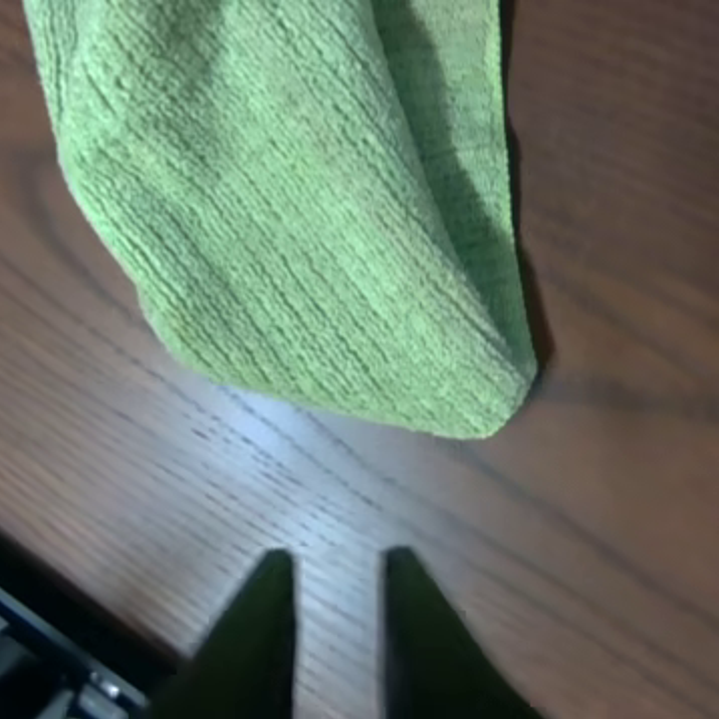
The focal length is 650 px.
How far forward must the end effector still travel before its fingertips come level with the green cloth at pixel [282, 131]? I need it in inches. approximately 5.6 inches
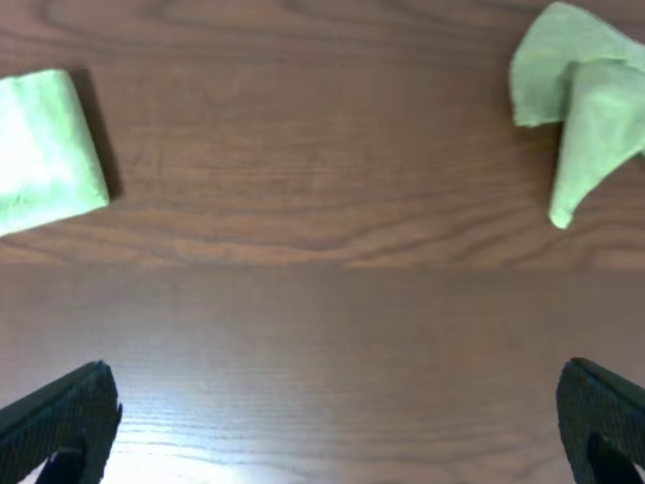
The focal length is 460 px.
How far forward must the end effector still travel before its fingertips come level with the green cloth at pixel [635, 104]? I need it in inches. approximately 12.7 inches
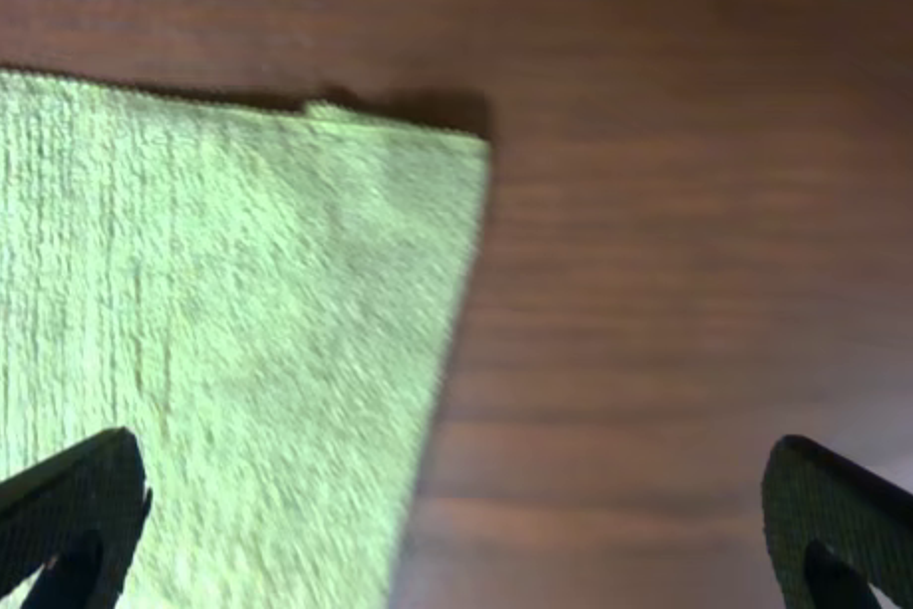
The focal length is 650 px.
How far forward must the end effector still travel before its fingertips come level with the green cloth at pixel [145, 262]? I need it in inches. approximately 3.6 inches
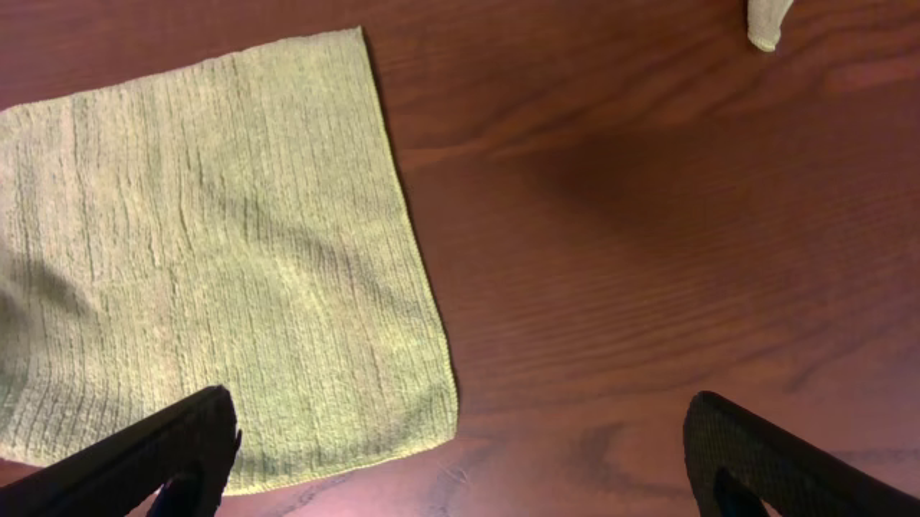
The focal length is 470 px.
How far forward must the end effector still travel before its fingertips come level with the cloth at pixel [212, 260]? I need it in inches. approximately 8.3 inches
